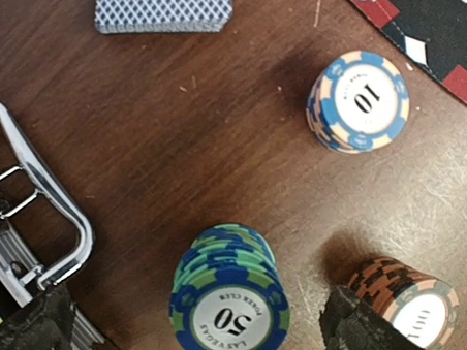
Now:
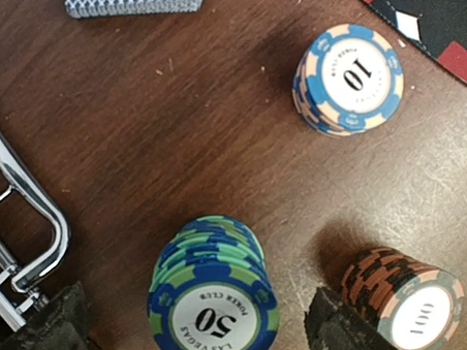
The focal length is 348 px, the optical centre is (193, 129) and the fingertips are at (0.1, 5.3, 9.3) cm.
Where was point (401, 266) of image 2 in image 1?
[401, 275]
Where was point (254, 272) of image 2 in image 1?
[269, 276]
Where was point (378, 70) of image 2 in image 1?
[386, 94]
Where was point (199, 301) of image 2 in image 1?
[219, 301]
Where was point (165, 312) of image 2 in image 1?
[187, 311]
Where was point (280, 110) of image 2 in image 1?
[294, 128]
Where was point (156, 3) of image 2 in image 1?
[182, 24]
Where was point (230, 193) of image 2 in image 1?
[246, 203]
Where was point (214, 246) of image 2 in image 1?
[233, 252]
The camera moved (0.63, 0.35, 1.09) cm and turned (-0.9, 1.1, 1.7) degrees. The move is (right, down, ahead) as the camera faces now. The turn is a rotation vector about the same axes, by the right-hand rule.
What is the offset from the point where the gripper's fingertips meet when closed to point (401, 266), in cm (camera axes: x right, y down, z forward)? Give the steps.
Match in image 1: (401, 275)
Lens distortion: too large to triangulate
Depth by eye ≈ 10.9 cm
Right of the camera ≈ 7.9 cm
Down from the camera ≈ 5.2 cm
Offset = (right, down, depth) - fingertips = (7.9, 5.2, 10.9) - (0.1, 5.3, 9.3) = (7.8, -0.1, 1.6) cm
Would the fingertips close on that exact spot? no
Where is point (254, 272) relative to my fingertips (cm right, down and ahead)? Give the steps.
Match in image 1: (269, 276)
Lens distortion: too large to triangulate
Depth by eye ≈ 9.6 cm
Right of the camera ≈ 1.8 cm
Down from the camera ≈ 4.2 cm
Offset = (right, down, depth) - fingertips = (1.8, 4.2, 9.6) - (0.1, 5.3, 9.3) = (1.7, -1.1, 0.3) cm
Would the fingertips close on that exact spot? maybe
